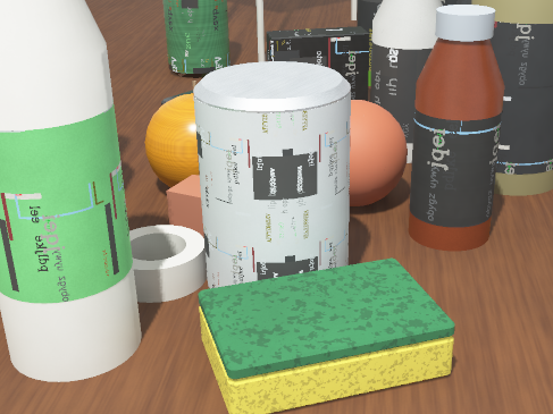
**Question:** Range to point (107, 199)? Measure in mm. Return JSON.
**Answer:** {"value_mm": 322}

**Question:** Give the 3D distance separating the bottle at (457, 133) and the sponge at (321, 336). Measure in mm. Return JSON.
**Answer:** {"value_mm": 151}

**Question:** Quick one: how much further out is the bottle at (457, 133) than the sponge at (321, 336)? Measure in mm. Return JSON.
**Answer:** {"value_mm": 93}

**Question:** ok so point (78, 2) and point (486, 188), which one is further away from the camera in this shot
Return JSON.
**Answer:** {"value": "point (486, 188)"}

**Question:** What's the depth to point (135, 166)? Measure in mm. Return JSON.
**Answer:** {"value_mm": 573}

**Question:** What's the z-distance of point (282, 116) from the camera? Measure in mm. Return JSON.
**Answer:** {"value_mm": 338}

